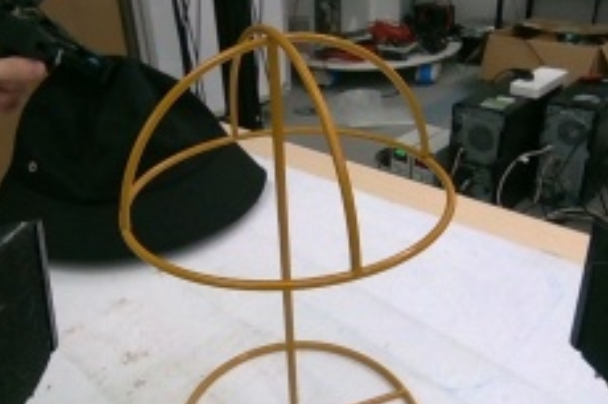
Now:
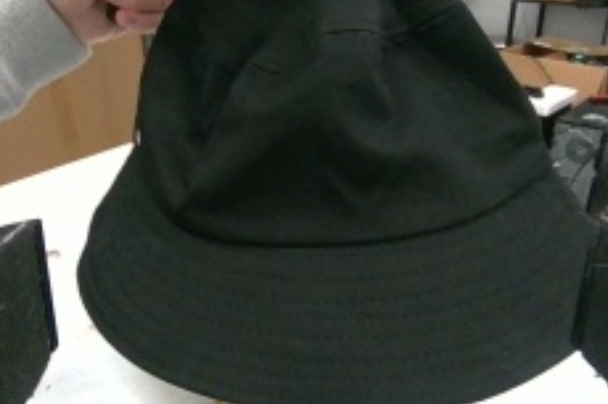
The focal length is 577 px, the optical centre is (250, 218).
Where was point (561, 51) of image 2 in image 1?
[551, 32]
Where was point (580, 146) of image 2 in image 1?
[572, 128]
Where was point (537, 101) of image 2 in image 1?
[527, 84]
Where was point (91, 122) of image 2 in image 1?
hidden
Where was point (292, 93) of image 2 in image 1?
moved
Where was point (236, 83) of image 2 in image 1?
moved
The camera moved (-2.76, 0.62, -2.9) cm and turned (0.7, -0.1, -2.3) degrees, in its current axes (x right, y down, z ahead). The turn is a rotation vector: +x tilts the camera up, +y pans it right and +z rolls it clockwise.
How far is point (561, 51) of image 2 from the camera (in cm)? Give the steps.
Same point in image 1: (551, 32)
Lens distortion: small
With the camera's turn undone = (551, 32) rotated by (-0.7, 0.1, 2.3) degrees = (558, 52)
Disparity in x = 558 − 561 = -3 px, too small to triangulate
Depth ≈ 262.4 cm
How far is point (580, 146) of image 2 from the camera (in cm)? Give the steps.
Same point in image 1: (572, 128)
Lens distortion: small
With the camera's turn undone = (572, 128) rotated by (-0.7, 0.1, 2.3) degrees = (576, 148)
Disparity in x = 576 − 580 = -4 px, too small to triangulate
Depth ≈ 171.3 cm
